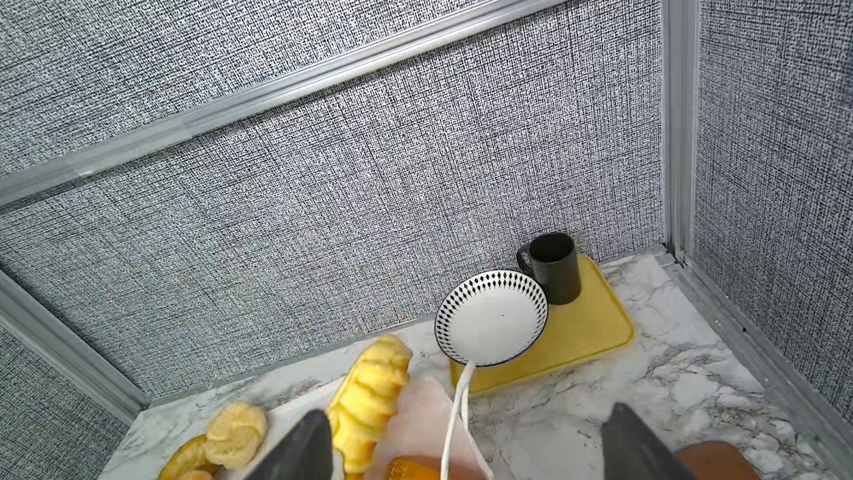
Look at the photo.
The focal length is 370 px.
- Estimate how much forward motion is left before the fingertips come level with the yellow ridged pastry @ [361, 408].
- 130 millimeters
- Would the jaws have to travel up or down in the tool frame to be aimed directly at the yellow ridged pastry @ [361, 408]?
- down
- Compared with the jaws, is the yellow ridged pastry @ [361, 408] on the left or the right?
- left
